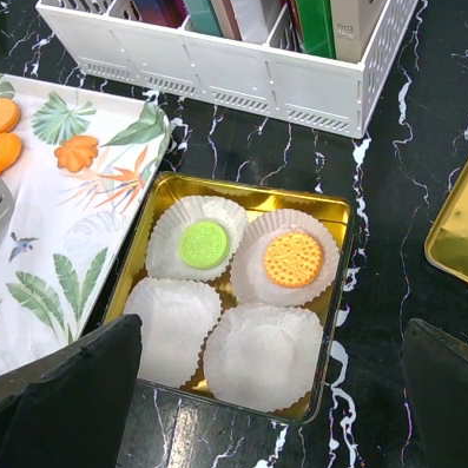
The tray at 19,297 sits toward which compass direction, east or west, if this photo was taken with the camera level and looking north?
west
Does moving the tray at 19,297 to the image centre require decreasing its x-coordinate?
no
